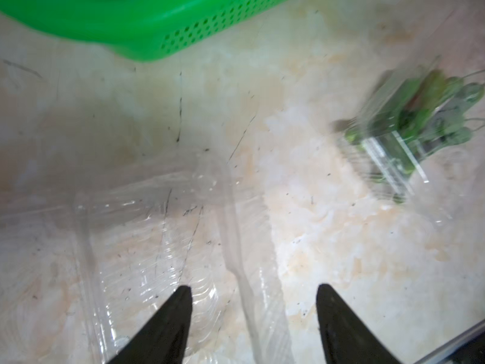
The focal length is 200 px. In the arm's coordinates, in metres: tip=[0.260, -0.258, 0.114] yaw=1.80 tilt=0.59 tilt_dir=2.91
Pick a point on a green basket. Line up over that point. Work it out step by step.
Green basket: pixel (145, 28)
Where the gripper would land: (222, 242)
Gap right in the picture ≈ -0.048 m
Gap up in the picture ≈ 0.112 m
Picture right, in the arm's axes = (cos(yaw), sin(yaw)) = (cos(1.80), sin(1.80)) = (-0.227, 0.974)
Picture up, in the arm's axes = (-sin(yaw), cos(yaw)) = (-0.974, -0.227)
Move = gap right × picture right + gap up × picture up = -0.048 × (-0.227, 0.974) + 0.112 × (-0.974, -0.227) = (-0.098, -0.072) m
New position = tip + move = (0.260, -0.258) + (-0.098, -0.072) = (0.162, -0.330) m
Length of the move = √((-0.098)² + (-0.072)²) = 0.122 m
Lined up before the move (within 0.02 m)? 0.122 ≥ 0.02, so no
